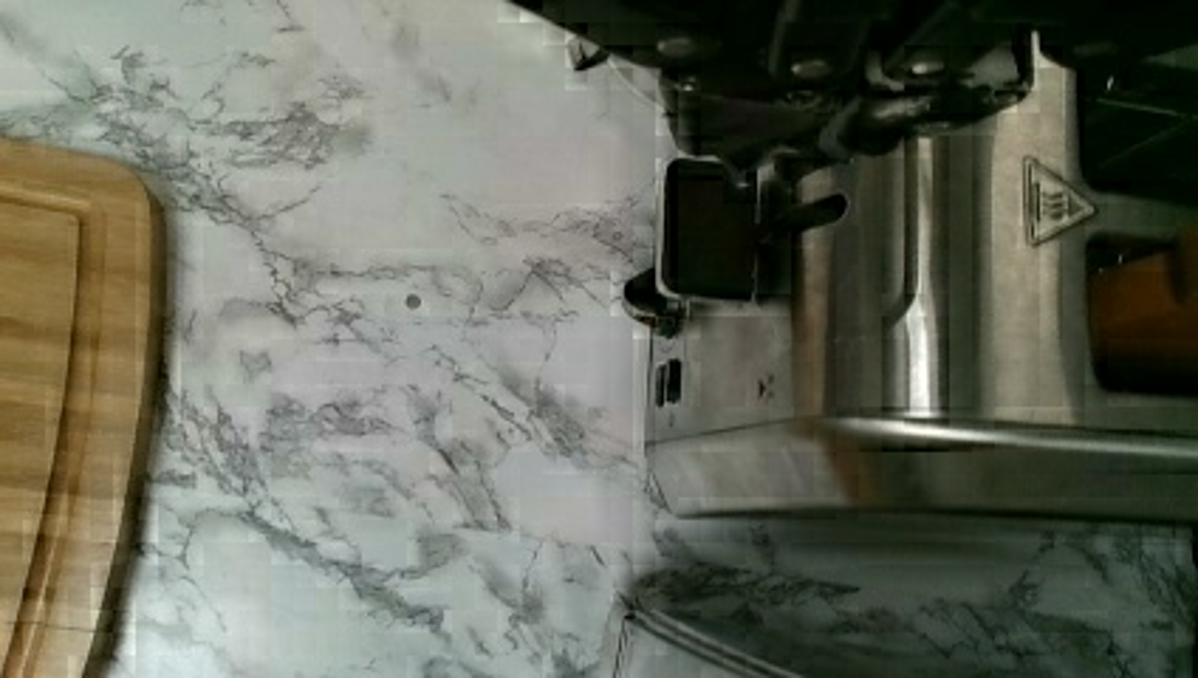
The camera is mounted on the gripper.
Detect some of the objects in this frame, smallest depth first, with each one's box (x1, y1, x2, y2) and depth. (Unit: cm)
1. stainless steel toaster: [647, 59, 1198, 520]; 20.7 cm
2. wooden cutting board: [0, 138, 164, 678]; 32.1 cm

